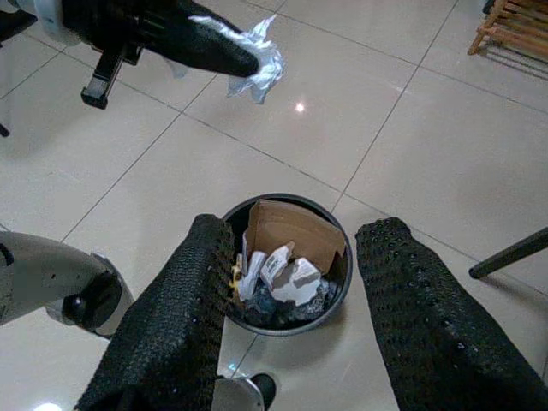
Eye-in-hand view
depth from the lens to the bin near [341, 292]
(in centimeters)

~56.0 cm

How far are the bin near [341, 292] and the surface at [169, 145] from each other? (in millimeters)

~673 mm

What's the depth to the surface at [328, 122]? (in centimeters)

~100.2 cm

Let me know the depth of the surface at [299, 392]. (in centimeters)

~70.8 cm

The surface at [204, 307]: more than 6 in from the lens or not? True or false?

false

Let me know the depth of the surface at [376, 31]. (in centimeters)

~115.8 cm

